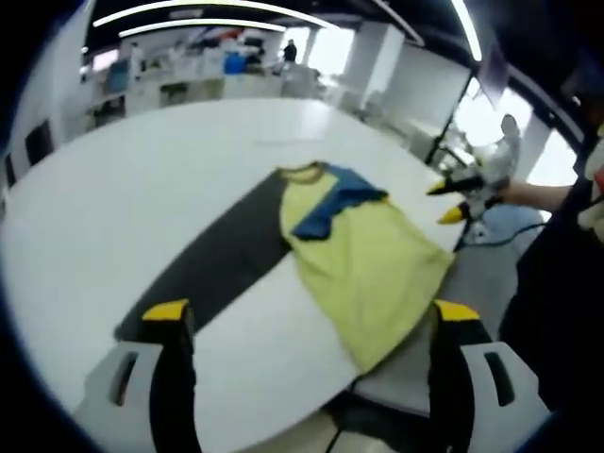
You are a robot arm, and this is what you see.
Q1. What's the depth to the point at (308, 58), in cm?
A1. about 409.6 cm

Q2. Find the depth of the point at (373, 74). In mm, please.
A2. about 3246 mm

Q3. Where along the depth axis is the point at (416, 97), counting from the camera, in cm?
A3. about 344.8 cm

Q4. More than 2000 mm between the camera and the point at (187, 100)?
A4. yes

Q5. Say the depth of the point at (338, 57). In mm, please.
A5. about 3666 mm

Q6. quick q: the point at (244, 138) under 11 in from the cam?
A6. no

